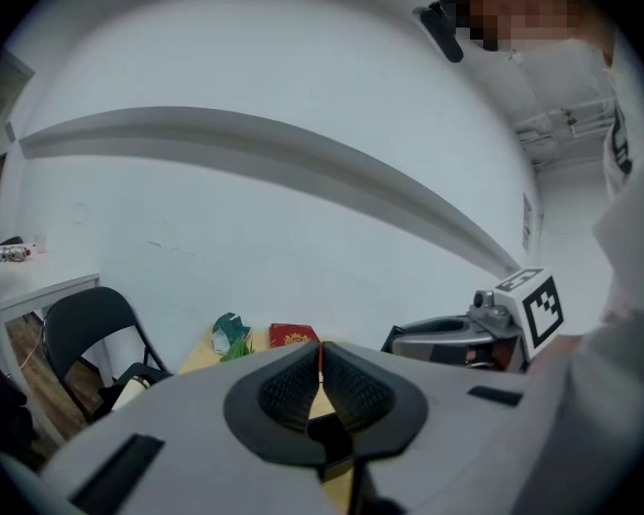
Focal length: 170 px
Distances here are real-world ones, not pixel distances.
### Next, the distance between pixel x=382, y=135 and pixel x=261, y=150.
466 mm

### Camera-to-pixel x=340, y=114 range?
474 mm

### how much further back is pixel x=382, y=135 compared to pixel x=243, y=118
100 mm

### What's the camera depth reading for pixel x=349, y=267?
710 mm

